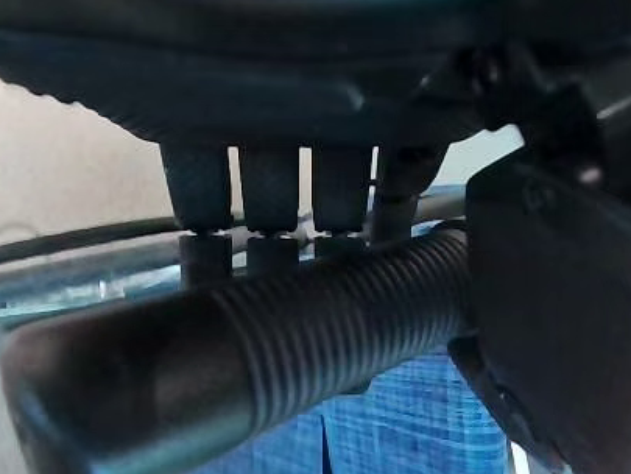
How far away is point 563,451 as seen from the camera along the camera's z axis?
7.7 centimetres

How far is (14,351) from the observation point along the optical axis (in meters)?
0.062

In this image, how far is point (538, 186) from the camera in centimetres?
6.4

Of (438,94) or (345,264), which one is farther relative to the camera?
(345,264)

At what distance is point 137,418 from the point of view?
0.204ft

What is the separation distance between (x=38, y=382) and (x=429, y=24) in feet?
0.209

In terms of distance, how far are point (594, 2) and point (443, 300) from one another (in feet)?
0.164

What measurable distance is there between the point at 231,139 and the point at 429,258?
4.3 cm

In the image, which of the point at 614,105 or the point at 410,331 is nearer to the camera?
the point at 614,105

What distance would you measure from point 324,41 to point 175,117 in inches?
1.00

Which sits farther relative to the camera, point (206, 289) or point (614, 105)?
point (206, 289)

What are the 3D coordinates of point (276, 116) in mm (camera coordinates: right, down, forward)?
(-5, -16, 69)

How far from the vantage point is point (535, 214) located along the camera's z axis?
66mm

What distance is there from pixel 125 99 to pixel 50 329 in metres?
0.033

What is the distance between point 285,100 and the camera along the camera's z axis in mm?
65

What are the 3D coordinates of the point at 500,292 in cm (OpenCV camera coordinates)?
(3.1, 0.9, 7.8)

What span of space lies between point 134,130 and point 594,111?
0.063m

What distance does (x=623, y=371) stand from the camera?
0.200ft

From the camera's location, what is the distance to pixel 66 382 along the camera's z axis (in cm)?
6.0

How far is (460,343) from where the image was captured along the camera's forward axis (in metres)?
0.096

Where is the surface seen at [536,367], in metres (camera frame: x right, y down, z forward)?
(0.037, 0.022, 0.076)
